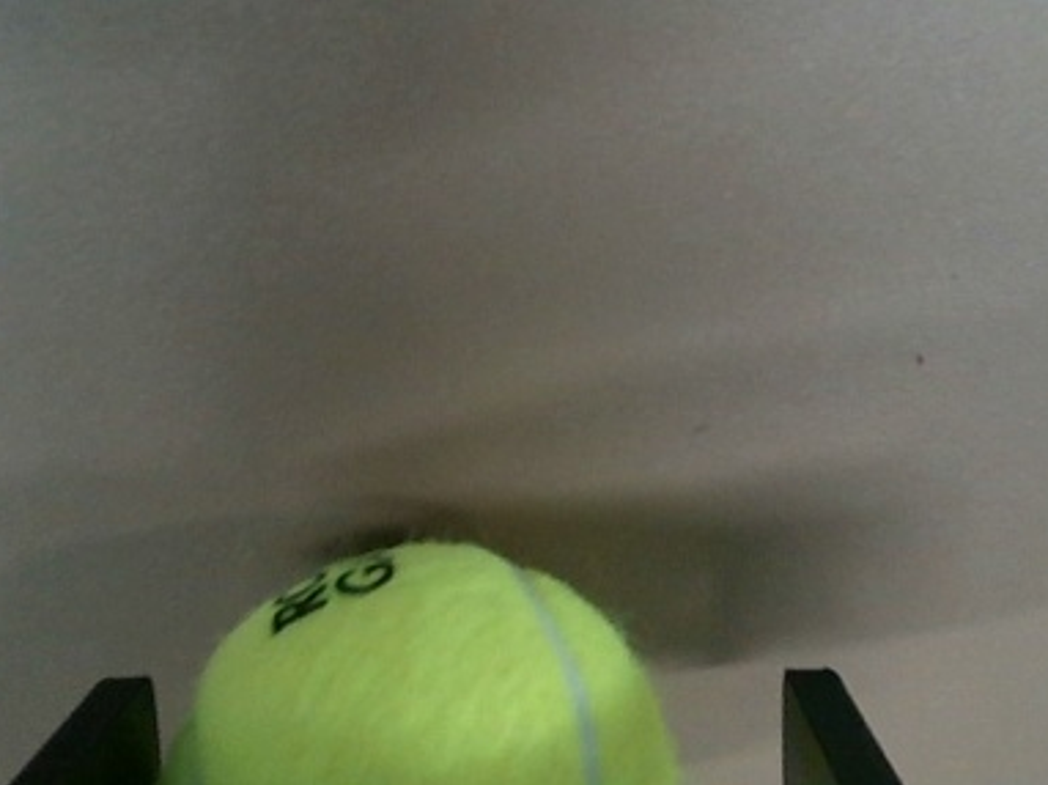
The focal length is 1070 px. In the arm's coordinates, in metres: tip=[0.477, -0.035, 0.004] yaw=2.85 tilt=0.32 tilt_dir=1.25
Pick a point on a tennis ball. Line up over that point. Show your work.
Tennis ball: at (421, 764)
Where the gripper would land: (474, 657)
Offset right in the picture ~ -0.003 m
Offset up in the picture ~ 0.024 m (measured in the arm's xy plane; from this camera angle, the point appears below the landing spot)
Picture right, in the arm's axes = (cos(yaw), sin(yaw)) = (cos(2.85), sin(2.85)) = (-0.958, 0.287)
Picture up, in the arm's axes = (-sin(yaw), cos(yaw)) = (-0.287, -0.958)
Move = offset right * picture right + offset up * picture up = -0.003 * (-0.958, 0.287) + 0.024 * (-0.287, -0.958) = (-0.004, -0.024) m
Goal = tip + move = (0.477, -0.035) + (-0.004, -0.024) = (0.473, -0.059) m
Distance to move = sqrt((-0.004)**2 + (-0.024)**2) = 0.024 m
Already lined up (within 0.02 m)? 0.024 >= 0.02, so no
